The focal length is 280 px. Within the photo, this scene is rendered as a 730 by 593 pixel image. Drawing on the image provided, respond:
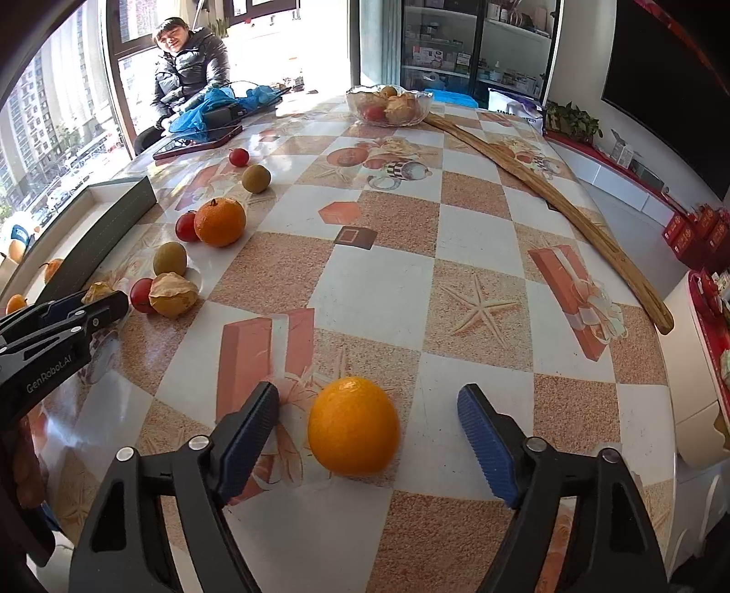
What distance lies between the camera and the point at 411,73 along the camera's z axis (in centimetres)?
127.4

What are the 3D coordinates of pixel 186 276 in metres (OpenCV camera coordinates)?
(-0.123, -0.024, 0.161)

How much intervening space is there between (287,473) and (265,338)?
68 mm

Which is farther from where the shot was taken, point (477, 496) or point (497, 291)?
point (497, 291)

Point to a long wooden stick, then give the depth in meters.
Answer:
(548, 192), 0.216 meters

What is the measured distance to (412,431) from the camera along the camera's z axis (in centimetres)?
11.1

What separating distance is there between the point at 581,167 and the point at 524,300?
199.5 cm

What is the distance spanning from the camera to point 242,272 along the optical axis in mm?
162

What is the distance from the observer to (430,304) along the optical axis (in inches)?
5.91

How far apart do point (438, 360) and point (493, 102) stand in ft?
5.572

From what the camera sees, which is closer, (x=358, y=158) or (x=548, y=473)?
(x=548, y=473)

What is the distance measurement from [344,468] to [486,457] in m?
0.048

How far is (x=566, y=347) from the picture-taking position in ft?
0.437

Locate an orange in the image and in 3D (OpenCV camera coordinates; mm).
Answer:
(354, 427), at (-5, 38, 87)

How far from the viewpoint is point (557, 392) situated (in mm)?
119

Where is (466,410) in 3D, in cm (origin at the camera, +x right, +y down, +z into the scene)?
(4.0, 4.0, 10.5)

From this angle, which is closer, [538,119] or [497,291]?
[497,291]

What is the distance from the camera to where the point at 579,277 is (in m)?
0.165

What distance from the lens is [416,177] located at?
0.762 ft
